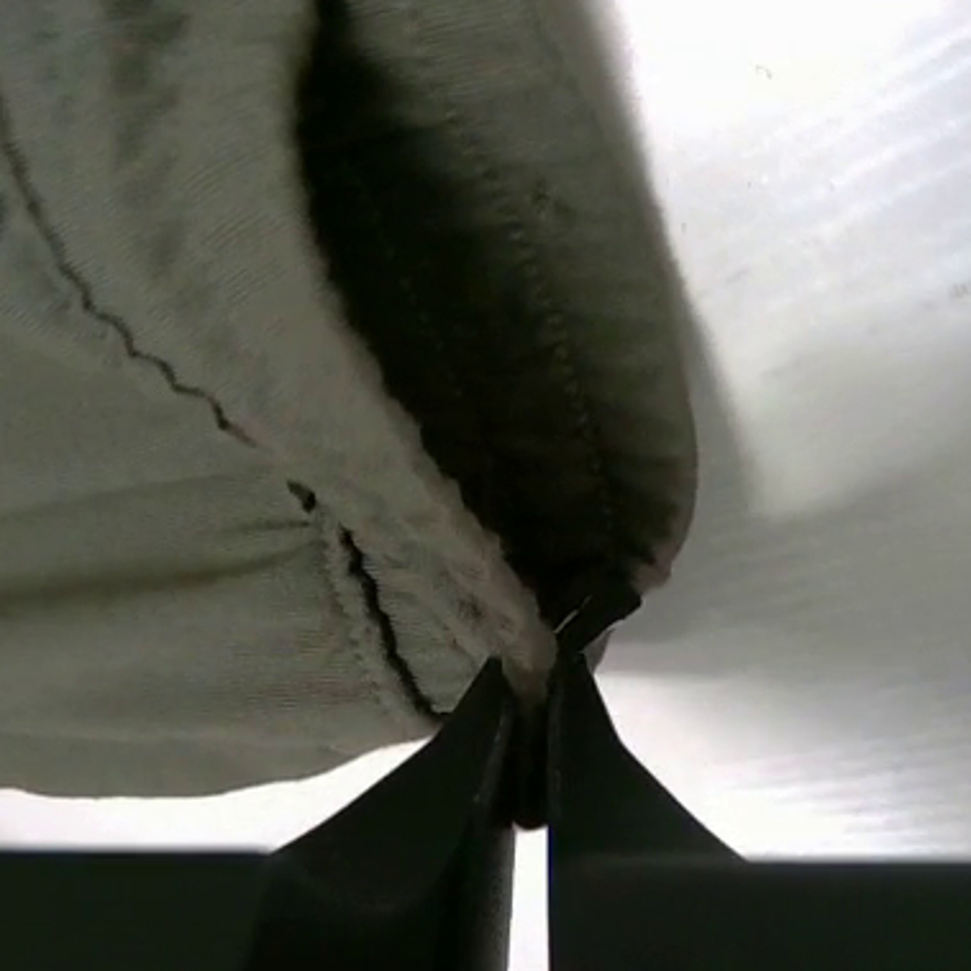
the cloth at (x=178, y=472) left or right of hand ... Left.
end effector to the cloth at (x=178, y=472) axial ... 4.1 cm.
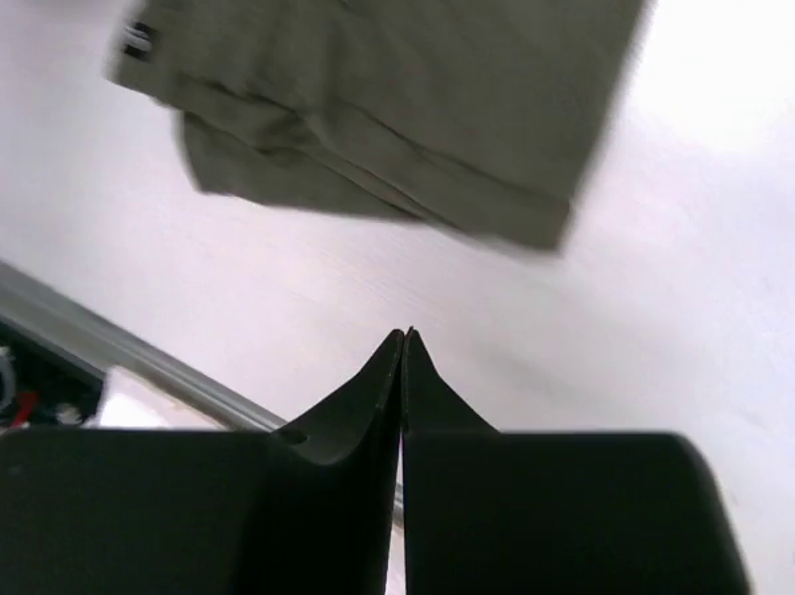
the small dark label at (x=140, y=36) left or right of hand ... Left.
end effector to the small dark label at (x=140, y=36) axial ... 16.4 cm.
